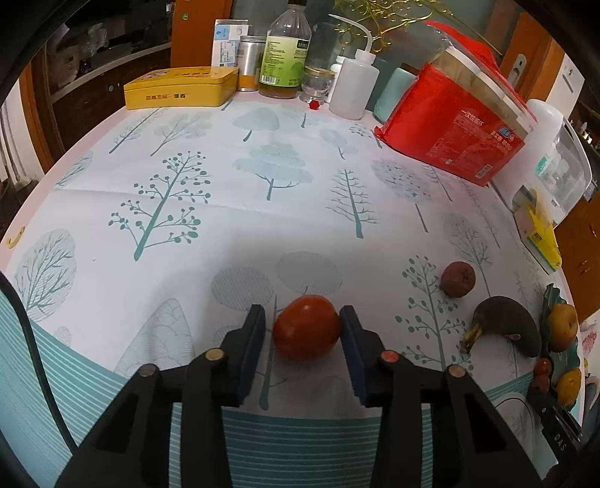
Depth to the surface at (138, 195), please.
Close to 156 millimeters.
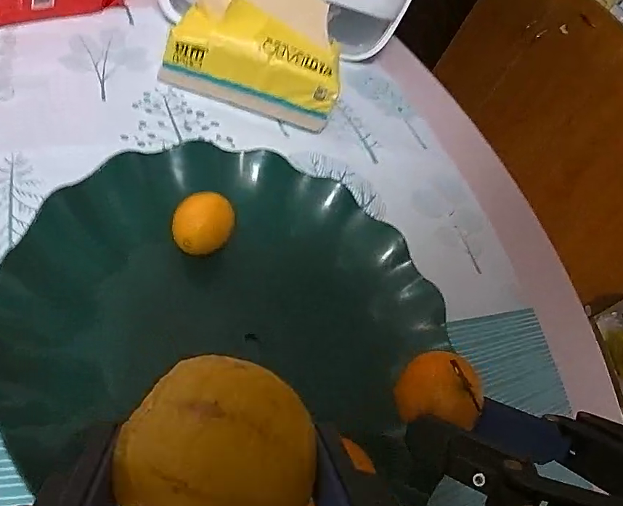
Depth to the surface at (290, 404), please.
Close to 102 millimeters.
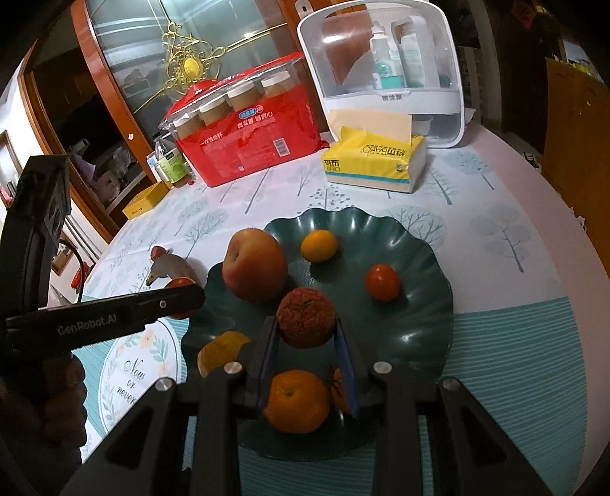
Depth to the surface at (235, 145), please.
Close to 412 millimeters.
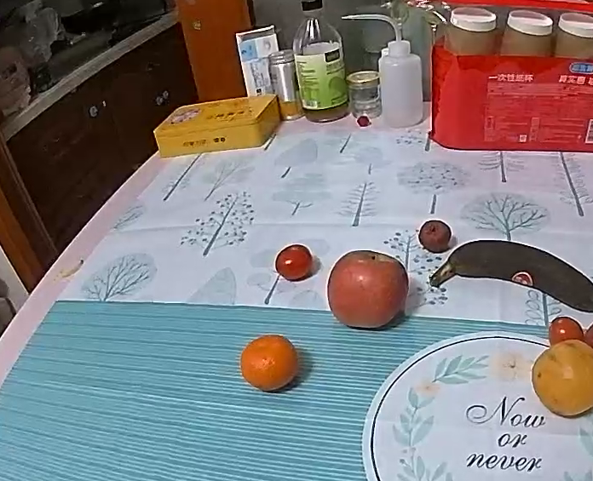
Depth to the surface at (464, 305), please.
Close to 439 millimeters.
